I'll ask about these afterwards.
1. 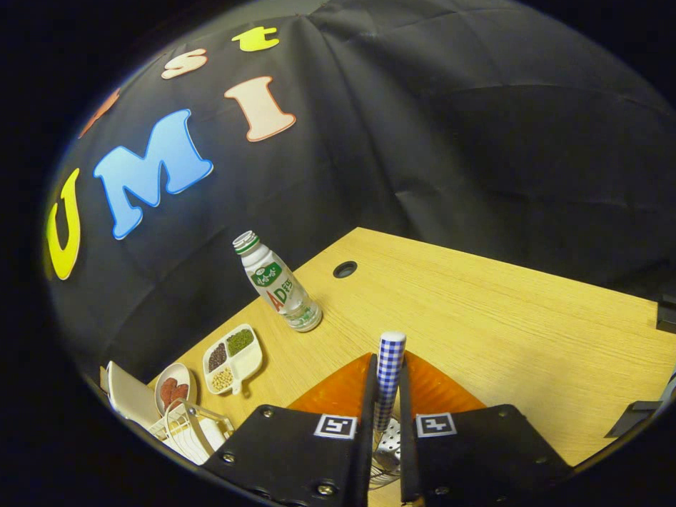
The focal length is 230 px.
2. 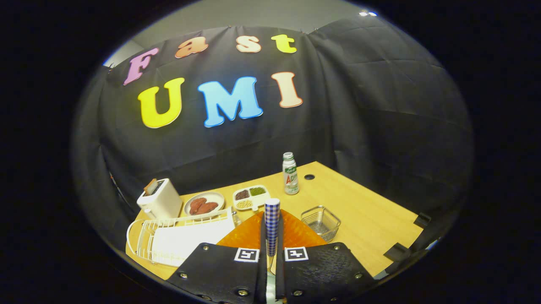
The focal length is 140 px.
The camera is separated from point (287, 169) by 510 mm.
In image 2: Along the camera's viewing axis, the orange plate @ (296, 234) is 86 mm out.
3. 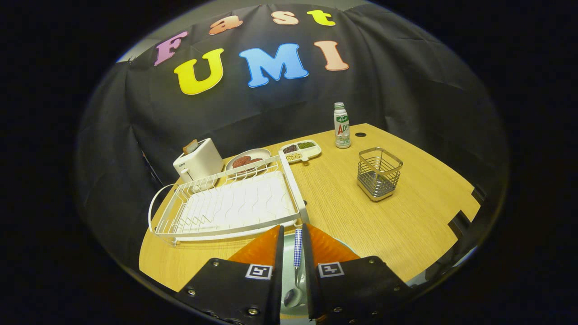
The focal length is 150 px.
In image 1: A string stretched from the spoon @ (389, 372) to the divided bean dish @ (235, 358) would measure 359 mm.
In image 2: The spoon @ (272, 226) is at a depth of 100 mm.
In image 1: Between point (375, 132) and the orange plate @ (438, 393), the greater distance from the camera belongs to point (375, 132).
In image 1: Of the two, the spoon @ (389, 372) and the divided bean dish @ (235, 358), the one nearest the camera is the spoon.
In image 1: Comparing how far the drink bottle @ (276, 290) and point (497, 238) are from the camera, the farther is point (497, 238).
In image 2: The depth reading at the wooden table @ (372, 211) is 350 mm.
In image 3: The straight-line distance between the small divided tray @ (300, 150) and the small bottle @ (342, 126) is 195 mm.
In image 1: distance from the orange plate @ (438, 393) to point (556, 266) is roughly 685 mm
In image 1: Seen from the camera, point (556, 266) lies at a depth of 452 mm.
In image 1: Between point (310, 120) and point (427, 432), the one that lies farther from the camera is point (310, 120).
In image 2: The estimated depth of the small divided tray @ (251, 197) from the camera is 551 mm.
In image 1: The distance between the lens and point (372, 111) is 647 mm.
